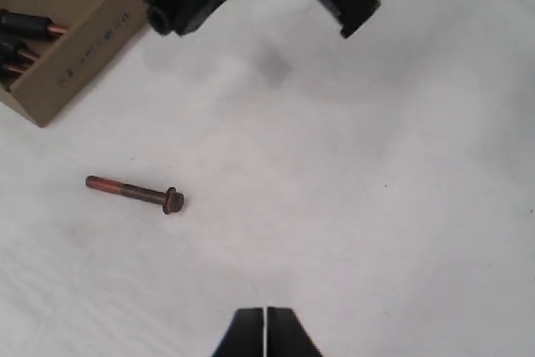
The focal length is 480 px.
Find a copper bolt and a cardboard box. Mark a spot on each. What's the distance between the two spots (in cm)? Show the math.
Copper bolt: pixel (172, 201), depth: about 35.6 cm
Cardboard box: pixel (102, 25), depth: about 38.2 cm
Difference across the image: about 15.0 cm
Depth difference = 38.2 - 35.6 = 2.6 cm
Distance = sqrt(difference across the image^2 + depth difference^2) = sqrt(15.0^2 + 2.6^2) = 15.2 cm
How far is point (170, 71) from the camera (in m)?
0.413
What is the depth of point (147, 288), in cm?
34.9
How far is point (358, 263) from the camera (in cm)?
35.7
